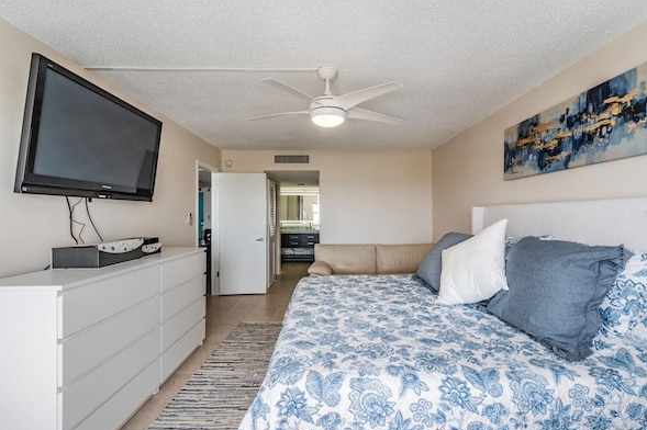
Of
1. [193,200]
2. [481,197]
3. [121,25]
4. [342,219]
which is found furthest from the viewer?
[342,219]

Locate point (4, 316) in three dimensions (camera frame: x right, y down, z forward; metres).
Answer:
(-1.44, 0.46, 1.34)

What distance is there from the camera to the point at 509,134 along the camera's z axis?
2.69 metres

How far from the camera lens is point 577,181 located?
196 centimetres

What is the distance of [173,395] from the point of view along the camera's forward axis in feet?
6.85

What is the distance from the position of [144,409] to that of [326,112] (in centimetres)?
236

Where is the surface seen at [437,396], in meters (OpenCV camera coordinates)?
(0.41, 0.65, 1.01)

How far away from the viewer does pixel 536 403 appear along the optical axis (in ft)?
3.27

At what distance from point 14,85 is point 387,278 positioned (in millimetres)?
2929

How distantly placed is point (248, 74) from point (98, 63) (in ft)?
3.44

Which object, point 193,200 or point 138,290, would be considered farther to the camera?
point 193,200

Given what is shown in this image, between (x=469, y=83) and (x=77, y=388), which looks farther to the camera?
(x=469, y=83)

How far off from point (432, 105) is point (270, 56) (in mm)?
1702

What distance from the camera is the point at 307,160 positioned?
16.2 feet

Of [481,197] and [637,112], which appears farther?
[481,197]

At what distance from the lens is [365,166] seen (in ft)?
16.3

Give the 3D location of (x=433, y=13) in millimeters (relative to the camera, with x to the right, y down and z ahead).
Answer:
(592, -1081, 1498)

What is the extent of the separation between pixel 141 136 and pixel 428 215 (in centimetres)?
426

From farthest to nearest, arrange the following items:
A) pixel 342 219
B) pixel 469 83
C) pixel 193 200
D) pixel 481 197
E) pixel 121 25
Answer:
pixel 342 219 → pixel 193 200 → pixel 481 197 → pixel 469 83 → pixel 121 25

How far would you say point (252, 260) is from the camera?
184 inches

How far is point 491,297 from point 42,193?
107 inches

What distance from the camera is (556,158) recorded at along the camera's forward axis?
2.11 meters

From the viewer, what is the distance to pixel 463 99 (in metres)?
2.65
